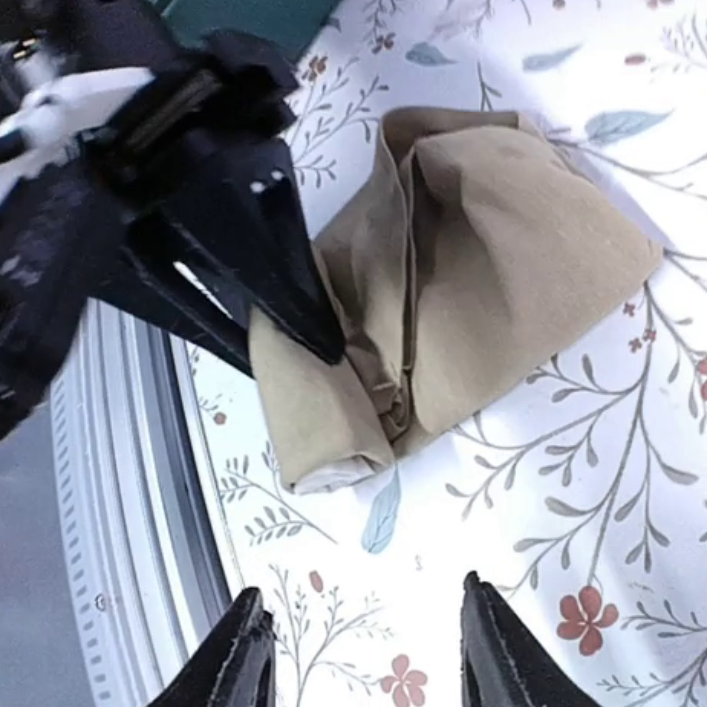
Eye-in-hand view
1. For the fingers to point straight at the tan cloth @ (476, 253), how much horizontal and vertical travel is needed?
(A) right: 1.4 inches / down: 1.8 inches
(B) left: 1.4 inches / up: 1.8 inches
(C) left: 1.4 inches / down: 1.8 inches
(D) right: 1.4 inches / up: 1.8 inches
D
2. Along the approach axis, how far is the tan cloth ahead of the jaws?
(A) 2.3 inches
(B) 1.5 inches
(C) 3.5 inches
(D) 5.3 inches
C
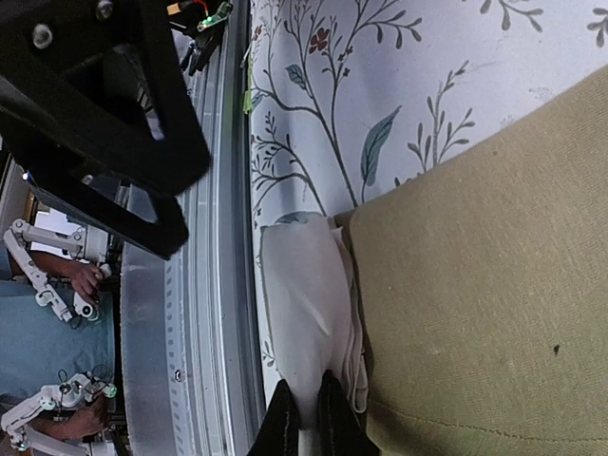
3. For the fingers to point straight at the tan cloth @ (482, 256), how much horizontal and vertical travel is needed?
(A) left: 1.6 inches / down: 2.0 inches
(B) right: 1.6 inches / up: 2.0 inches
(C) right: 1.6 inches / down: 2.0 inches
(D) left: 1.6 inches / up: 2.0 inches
B
